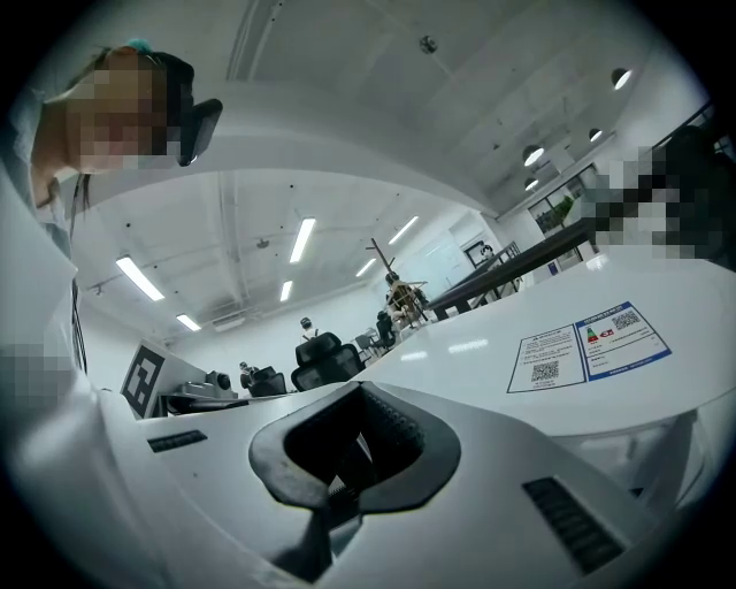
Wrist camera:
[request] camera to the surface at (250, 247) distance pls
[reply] 3.055 m.
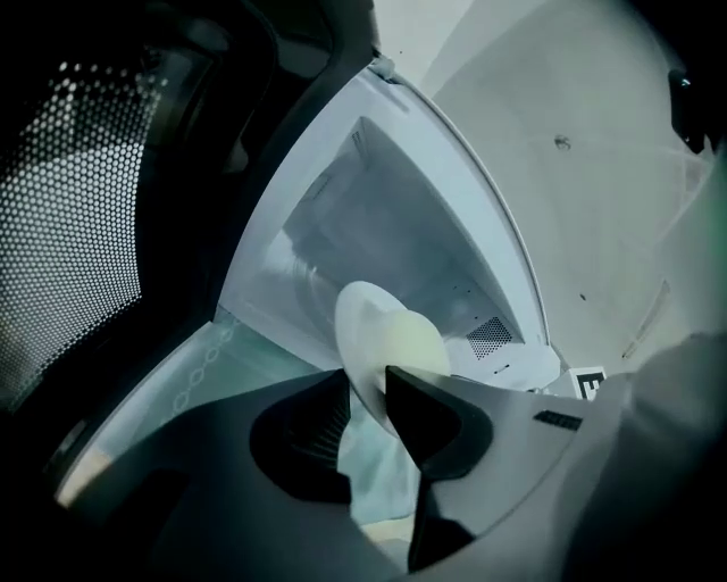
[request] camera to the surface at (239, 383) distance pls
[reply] 0.132 m.
